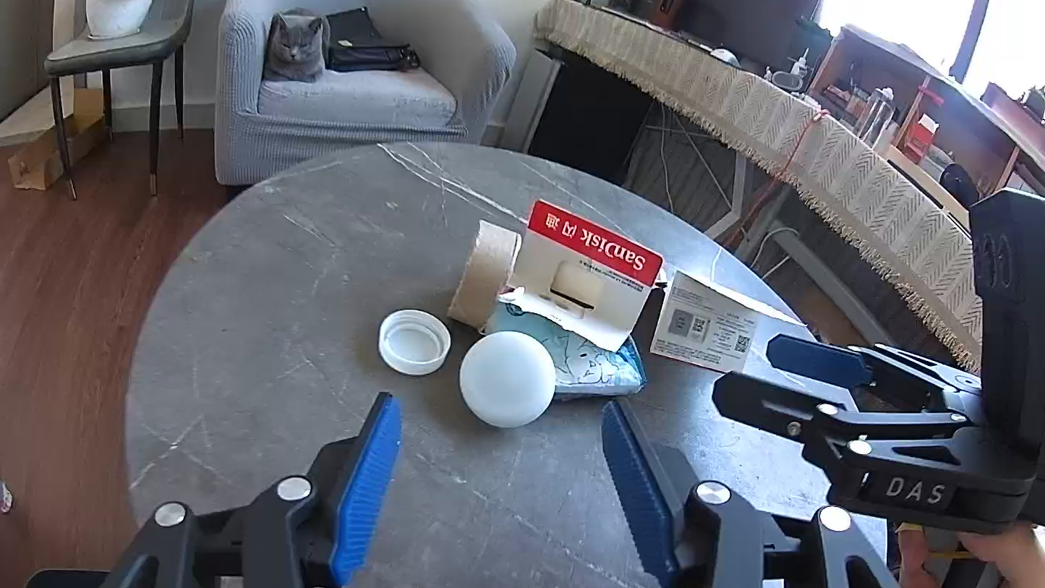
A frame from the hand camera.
**quick one: in the image, would the cardboard tube at (483, 275) go down or up to get to the grey armchair at (366, 99)? Return JSON.**
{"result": "up"}

**camera frame: the location of the blue-and-white tissue pack at (599, 366) relative to the cardboard tube at (483, 275), as left/right, up/down, forward/back distances? In centimeters, please. No need to be exact. Positive means right and down and forward. Return JSON.**
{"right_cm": 5, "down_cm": 4, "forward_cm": 1}

**Looking at the picture, would you say the red-and-white SanDisk card package at (588, 275) is left or right of the grey cat at (295, 48)? Return JSON.**
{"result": "right"}

**With an aperture of 5 centimetres, is the gripper wide enough for the cardboard tube at (483, 275)? Return JSON.**
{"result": true}

